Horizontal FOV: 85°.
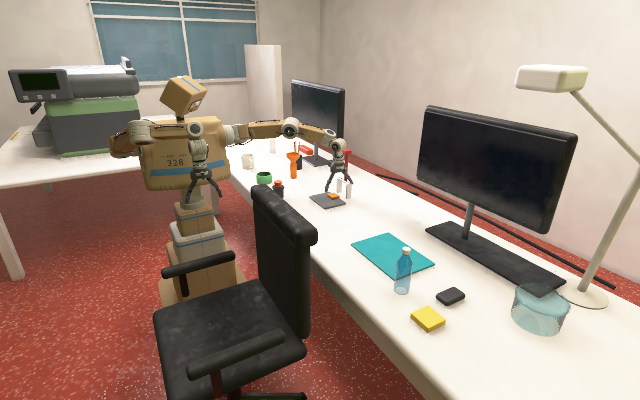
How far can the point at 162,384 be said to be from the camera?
1769mm

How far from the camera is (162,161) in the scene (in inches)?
66.27

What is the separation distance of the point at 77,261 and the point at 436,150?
9.155 ft

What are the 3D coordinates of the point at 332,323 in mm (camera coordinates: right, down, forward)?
(77, 765, 2162)

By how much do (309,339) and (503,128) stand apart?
4.964 ft

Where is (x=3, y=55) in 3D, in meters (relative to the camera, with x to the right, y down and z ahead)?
(-3.504, -1.600, 3.862)

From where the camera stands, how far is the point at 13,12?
377.9cm

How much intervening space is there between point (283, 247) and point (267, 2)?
15.917 feet

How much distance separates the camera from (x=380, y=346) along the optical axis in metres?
1.196

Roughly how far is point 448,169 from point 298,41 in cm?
463.9

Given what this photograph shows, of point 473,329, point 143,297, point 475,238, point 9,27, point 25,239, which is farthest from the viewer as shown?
point 9,27

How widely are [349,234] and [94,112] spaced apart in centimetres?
231.7

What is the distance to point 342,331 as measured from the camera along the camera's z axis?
6.899 feet

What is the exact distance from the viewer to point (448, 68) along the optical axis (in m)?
3.601

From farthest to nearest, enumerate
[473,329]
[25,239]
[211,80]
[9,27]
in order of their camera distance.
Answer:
[211,80]
[9,27]
[25,239]
[473,329]

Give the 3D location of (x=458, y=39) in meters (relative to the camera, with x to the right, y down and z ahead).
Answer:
(1.363, -1.580, 3.434)

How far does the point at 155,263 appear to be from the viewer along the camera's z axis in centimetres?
272.8

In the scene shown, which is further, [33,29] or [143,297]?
[33,29]

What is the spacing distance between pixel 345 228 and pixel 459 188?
21.66 inches

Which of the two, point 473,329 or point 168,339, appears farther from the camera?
point 168,339

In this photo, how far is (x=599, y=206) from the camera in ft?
8.741

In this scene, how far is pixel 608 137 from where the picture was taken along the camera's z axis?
2529mm

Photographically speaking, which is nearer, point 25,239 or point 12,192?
point 25,239
